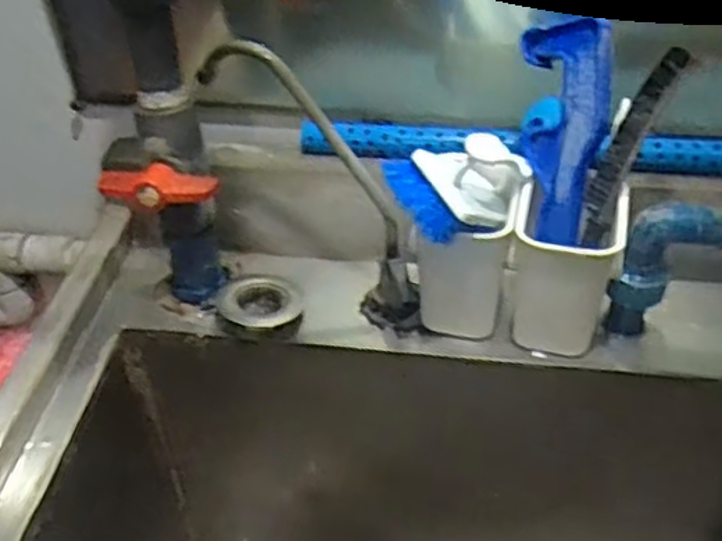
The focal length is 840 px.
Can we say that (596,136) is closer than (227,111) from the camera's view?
Yes

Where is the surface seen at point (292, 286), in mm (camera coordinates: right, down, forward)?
(-56, 13, 684)

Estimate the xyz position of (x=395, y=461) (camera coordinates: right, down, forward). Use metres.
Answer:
(0.040, 0.225, 0.994)

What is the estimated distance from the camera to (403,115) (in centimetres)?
68.2

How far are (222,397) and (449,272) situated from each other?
42.4cm

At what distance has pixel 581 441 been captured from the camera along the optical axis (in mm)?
967

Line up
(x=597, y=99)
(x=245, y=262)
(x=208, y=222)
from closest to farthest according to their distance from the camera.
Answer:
1. (x=597, y=99)
2. (x=208, y=222)
3. (x=245, y=262)

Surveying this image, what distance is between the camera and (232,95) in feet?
2.275

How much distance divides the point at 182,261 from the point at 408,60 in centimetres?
24.4

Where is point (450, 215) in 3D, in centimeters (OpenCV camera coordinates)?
(5.7, -3.5, 53.9)

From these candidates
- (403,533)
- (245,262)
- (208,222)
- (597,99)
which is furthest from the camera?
(403,533)

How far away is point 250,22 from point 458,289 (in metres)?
0.339

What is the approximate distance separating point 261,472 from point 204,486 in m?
0.066

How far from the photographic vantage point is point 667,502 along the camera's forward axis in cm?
90.9

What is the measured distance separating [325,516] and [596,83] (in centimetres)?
60.8

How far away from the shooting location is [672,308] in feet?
2.107

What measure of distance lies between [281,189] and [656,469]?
0.527m

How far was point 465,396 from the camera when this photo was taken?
0.999 metres

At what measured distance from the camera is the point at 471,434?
995 millimetres

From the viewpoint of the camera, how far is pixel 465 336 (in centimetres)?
64.4

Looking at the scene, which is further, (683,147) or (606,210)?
(683,147)

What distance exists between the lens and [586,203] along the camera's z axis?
23.60 inches

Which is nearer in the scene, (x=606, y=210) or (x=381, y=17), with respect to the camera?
(x=606, y=210)
